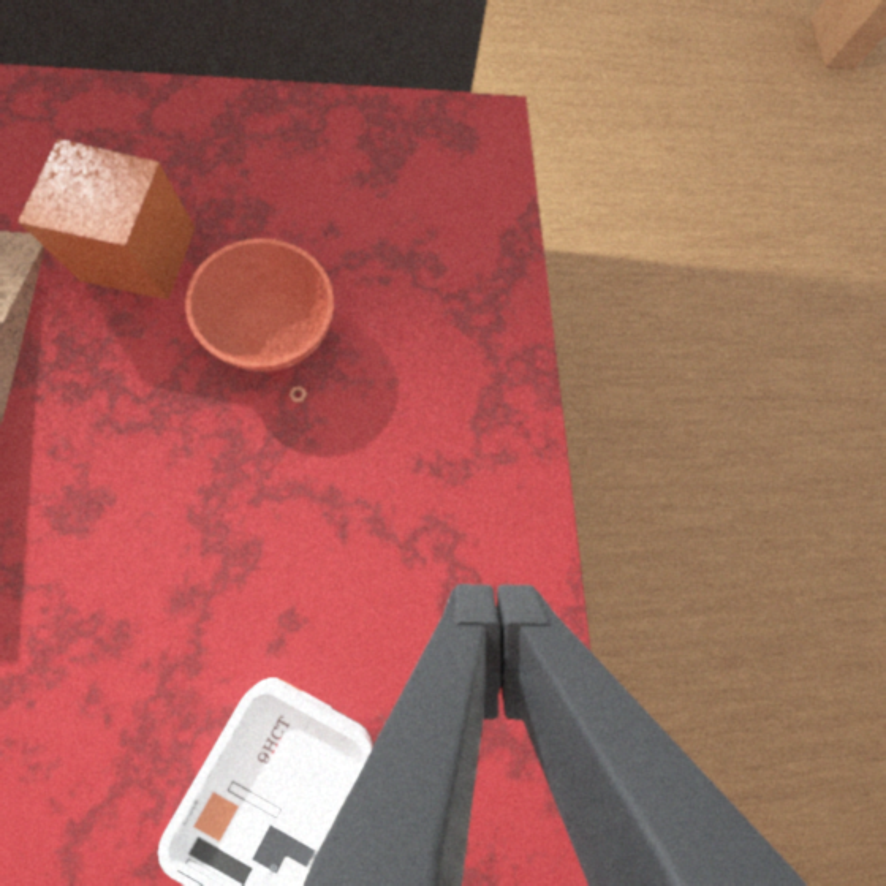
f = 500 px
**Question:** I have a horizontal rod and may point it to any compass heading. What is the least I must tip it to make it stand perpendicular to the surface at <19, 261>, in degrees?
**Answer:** 77

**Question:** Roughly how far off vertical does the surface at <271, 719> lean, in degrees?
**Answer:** 90

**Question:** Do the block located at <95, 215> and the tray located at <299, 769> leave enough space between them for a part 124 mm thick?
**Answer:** Yes

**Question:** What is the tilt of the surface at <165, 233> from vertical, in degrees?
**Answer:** 0

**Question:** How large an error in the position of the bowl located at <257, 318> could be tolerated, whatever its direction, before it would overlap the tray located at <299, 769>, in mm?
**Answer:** 187

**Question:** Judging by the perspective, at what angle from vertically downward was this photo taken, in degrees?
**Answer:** 16

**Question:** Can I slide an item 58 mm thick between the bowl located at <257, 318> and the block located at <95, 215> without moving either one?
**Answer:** No

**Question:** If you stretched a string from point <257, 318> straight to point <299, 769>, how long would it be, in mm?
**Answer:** 287

